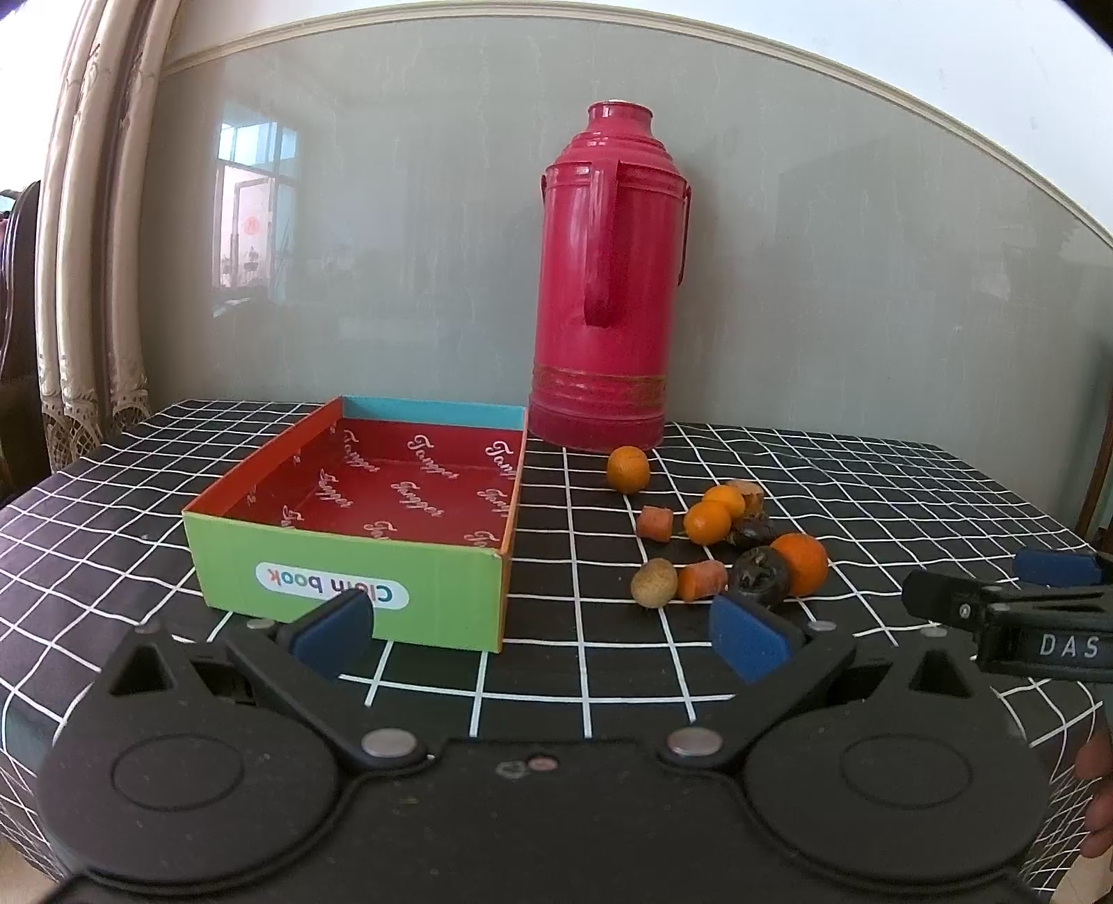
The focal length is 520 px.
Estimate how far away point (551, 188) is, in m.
0.457
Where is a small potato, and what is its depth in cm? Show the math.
Position in the image: (654, 582)
Edges: (637, 602), (673, 566)
Size in the image = sqrt((673 - 637)^2 + (602 - 566)^2) = 51 px
Actual size: about 2.8 cm
Depth = focal length * actual size / size in the image = 520 * 2.8 / 51 = 28.5 cm
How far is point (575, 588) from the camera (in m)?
0.290
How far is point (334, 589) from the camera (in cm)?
21.8
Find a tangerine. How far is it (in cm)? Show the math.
Position in the image: (627, 466)
Edges: (628, 446), (628, 494)
Size in the image = 494 - 446 = 48 px
Actual size: about 3.8 cm
Depth = focal length * actual size / size in the image = 520 * 3.8 / 48 = 41.2 cm
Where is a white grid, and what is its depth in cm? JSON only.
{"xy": [585, 660], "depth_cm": 23.3}
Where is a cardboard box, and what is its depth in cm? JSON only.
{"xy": [391, 497], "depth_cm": 37.3}
